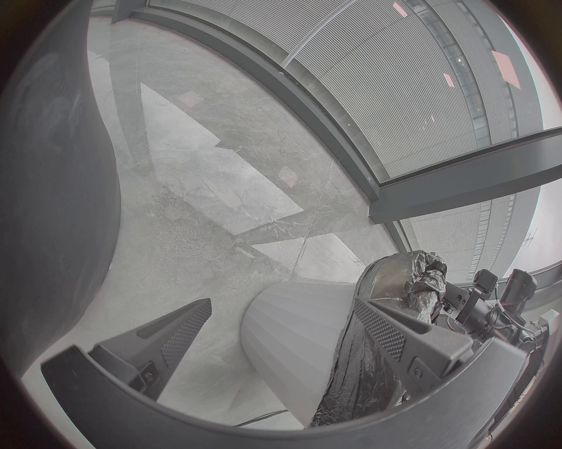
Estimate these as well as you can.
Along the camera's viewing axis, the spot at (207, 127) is 25.1 centimetres out.
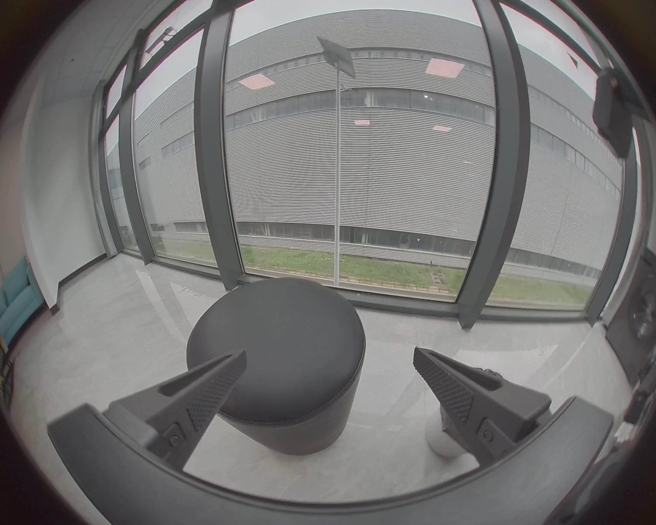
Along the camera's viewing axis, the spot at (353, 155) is 67.7 centimetres out.
